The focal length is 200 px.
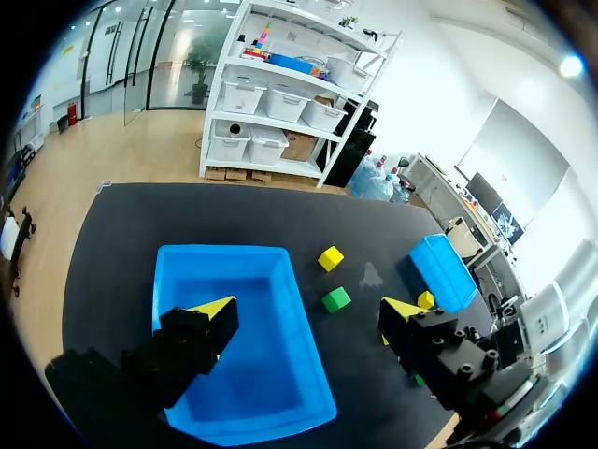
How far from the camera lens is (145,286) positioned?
0.662 feet

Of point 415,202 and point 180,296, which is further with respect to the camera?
point 415,202

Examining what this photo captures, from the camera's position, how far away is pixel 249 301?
0.26 m

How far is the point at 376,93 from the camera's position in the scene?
5.842 ft

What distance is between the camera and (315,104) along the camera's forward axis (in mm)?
1269

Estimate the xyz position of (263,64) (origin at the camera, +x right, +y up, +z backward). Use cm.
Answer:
(-28.1, 104.8, -90.6)

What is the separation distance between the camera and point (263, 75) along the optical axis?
1.27m

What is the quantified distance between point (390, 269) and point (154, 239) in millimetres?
487

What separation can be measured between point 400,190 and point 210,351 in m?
2.05

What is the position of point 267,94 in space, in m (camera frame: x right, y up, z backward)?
(-0.298, 0.995, -1.189)

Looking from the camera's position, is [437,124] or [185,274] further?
[437,124]

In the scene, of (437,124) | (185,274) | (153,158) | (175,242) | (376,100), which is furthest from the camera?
(437,124)

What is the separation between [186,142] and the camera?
160.3 centimetres

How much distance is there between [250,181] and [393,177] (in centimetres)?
141.6

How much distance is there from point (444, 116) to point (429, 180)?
1172 millimetres

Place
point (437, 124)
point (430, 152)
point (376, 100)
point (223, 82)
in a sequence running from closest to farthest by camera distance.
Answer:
1. point (223, 82)
2. point (376, 100)
3. point (437, 124)
4. point (430, 152)

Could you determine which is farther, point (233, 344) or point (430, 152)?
point (430, 152)

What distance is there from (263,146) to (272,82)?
618 mm

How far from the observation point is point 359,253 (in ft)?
1.39

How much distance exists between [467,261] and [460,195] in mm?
813

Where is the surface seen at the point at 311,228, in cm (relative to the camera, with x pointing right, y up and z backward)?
(0.8, 0.0, -41.5)

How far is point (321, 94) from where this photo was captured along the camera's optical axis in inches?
60.23

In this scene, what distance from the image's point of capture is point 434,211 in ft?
9.47
